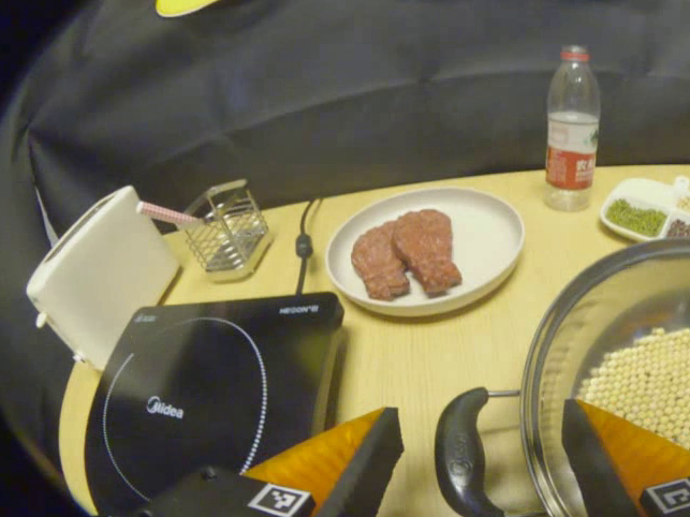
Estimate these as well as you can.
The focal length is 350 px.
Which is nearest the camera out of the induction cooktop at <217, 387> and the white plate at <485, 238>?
The induction cooktop
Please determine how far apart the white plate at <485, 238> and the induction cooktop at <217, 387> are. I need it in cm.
Approx. 30.7 centimetres
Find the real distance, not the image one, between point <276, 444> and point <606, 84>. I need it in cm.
Approx. 59.6 centimetres
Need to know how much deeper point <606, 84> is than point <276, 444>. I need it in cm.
Approx. 14.1 centimetres
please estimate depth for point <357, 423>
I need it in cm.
Approx. 13.4 centimetres
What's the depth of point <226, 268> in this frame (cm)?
Approx. 44.2 centimetres
